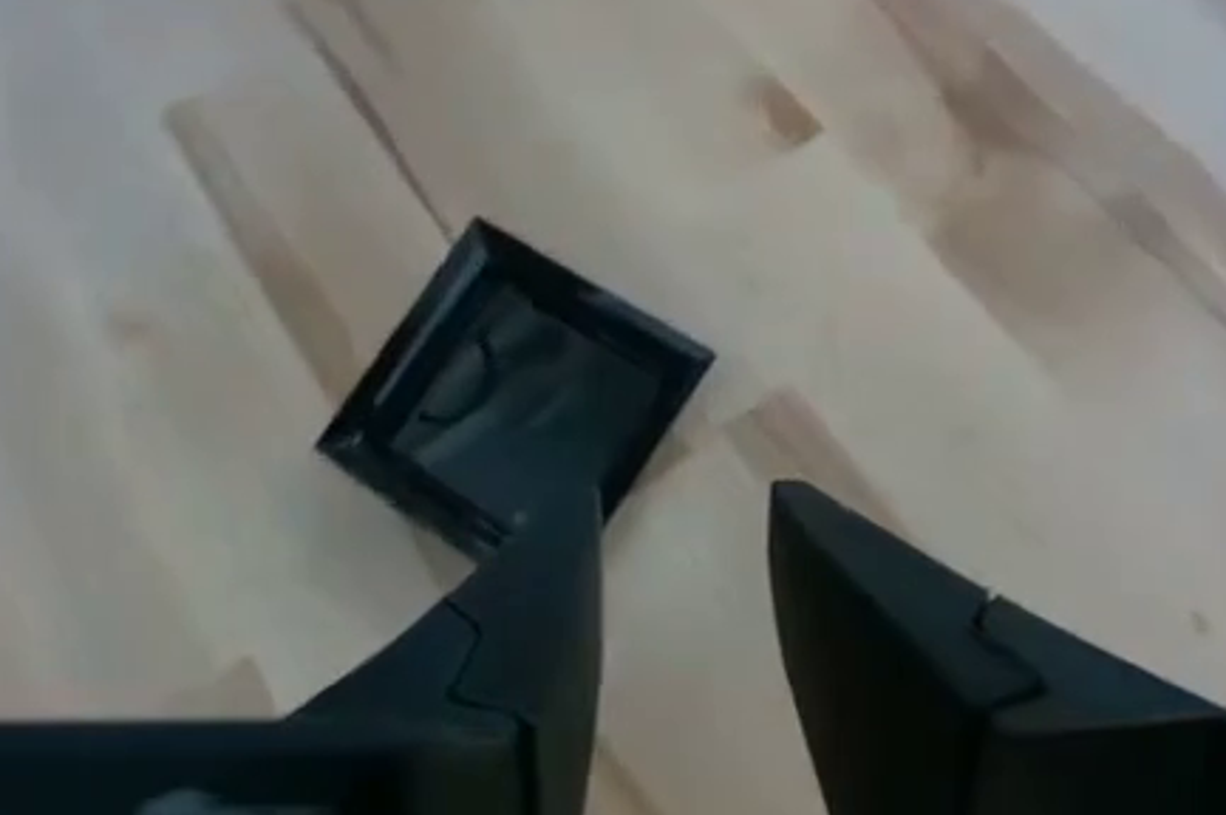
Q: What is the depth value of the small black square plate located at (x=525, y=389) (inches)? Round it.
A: 8 inches.
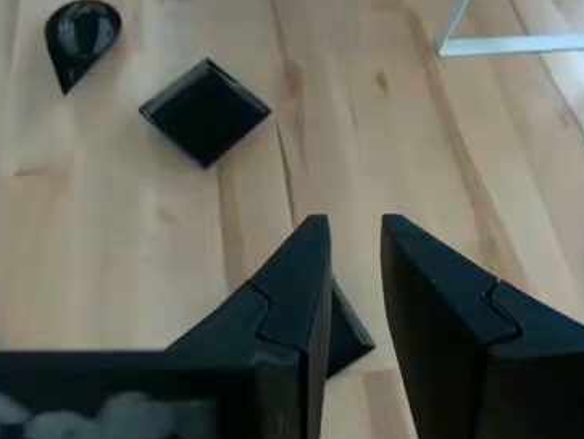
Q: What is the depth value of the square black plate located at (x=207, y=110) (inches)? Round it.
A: 14 inches.
